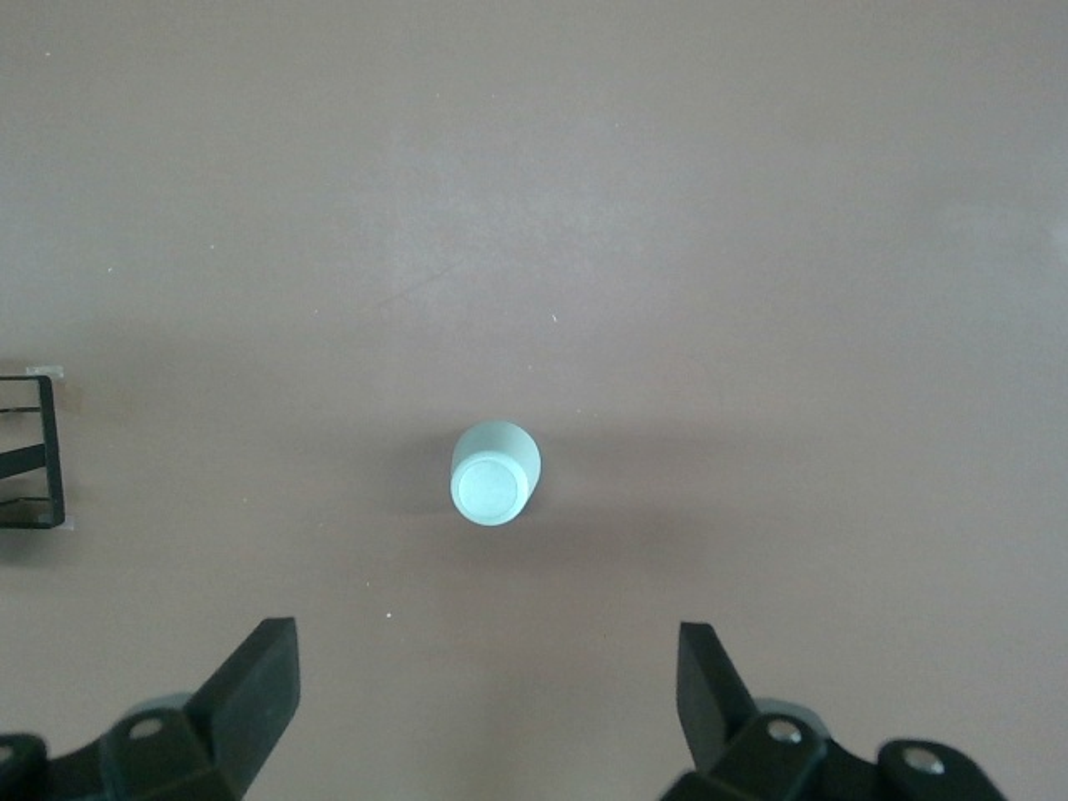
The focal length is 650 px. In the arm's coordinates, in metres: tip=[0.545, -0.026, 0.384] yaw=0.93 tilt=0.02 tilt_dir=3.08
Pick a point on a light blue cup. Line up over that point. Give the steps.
Light blue cup: at (494, 454)
Where the gripper would land: (525, 426)
Offset right in the image ≈ -0.020 m
Offset up in the image ≈ -0.010 m
Image right, in the arm's axes = (cos(yaw), sin(yaw)) = (cos(0.93), sin(0.93)) = (0.598, 0.802)
Image up, in the arm's axes = (-sin(yaw), cos(yaw)) = (-0.802, 0.598)
Move = offset right * image right + offset up * image up = -0.020 * (0.598, 0.802) + (-0.010) * (-0.802, 0.598) = (-0.004, -0.022) m
Goal = tip + move = (0.545, -0.026) + (-0.004, -0.022) = (0.541, -0.048) m
Distance to move = sqrt((-0.004)^2 + (-0.022)^2) = 0.022 m
Lined up before moving (within 0.02 m)? 0.022 >= 0.02, so no
